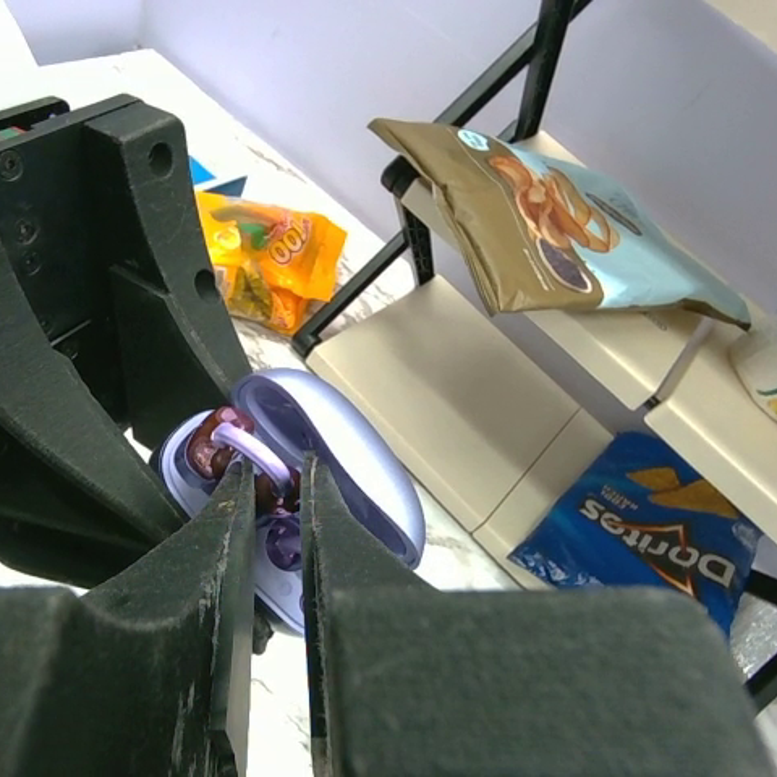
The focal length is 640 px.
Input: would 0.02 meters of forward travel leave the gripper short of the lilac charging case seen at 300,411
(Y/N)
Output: N
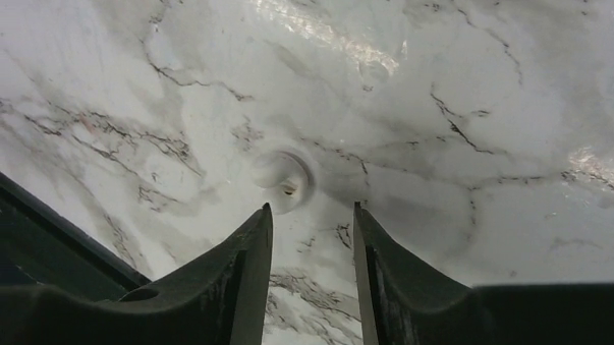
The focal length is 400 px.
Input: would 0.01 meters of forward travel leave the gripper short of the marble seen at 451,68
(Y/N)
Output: Y
